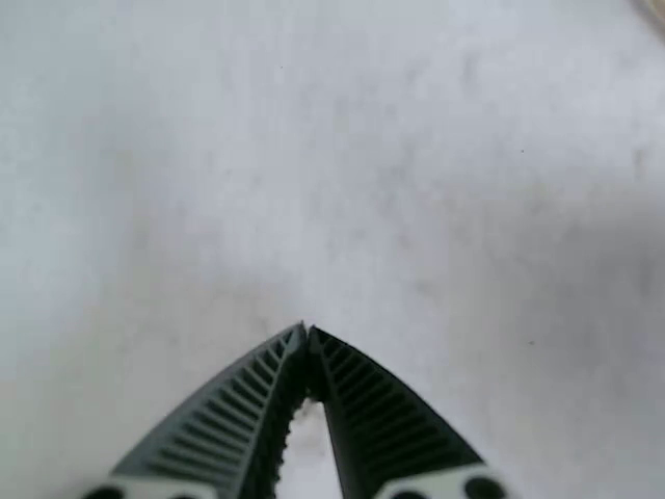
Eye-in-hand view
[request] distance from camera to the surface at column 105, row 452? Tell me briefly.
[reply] Close to 6.6 inches.
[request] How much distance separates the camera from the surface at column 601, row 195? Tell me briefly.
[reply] Maybe 6.0 inches.
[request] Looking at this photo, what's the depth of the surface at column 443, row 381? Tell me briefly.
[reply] I'd estimate 6.0 inches.
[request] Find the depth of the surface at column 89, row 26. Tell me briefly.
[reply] Maybe 7.9 inches.
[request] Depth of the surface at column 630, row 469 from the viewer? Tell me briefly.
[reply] The camera is 5.5 inches from the surface at column 630, row 469.
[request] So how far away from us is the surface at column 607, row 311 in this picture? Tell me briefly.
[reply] About 5.8 inches.
